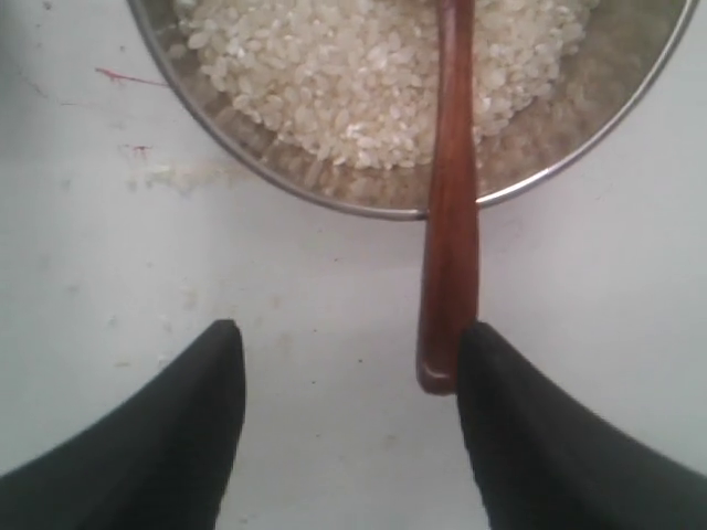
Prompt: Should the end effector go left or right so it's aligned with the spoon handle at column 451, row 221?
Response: Right.

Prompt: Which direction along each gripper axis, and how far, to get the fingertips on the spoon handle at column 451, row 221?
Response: 2.6 centimeters right; 2.8 centimeters up; 3.0 centimeters forward.

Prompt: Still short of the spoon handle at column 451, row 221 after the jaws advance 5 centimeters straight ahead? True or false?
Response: False.

